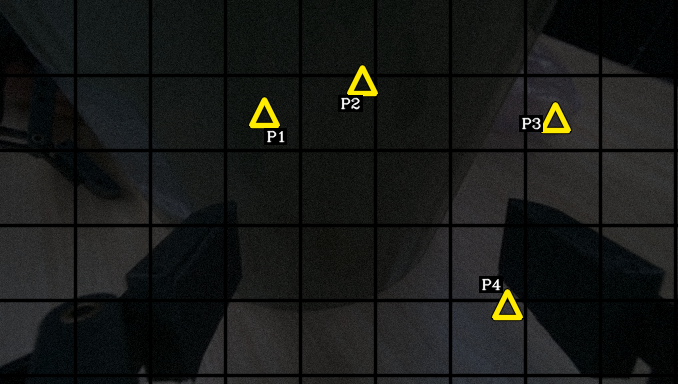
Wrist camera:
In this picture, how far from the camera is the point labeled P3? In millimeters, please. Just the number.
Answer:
243
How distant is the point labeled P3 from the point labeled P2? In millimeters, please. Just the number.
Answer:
219
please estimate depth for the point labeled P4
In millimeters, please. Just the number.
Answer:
175
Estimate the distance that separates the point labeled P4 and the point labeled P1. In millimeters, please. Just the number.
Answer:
157
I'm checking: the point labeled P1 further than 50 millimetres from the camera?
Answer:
Yes.
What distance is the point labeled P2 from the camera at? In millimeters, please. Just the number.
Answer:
83
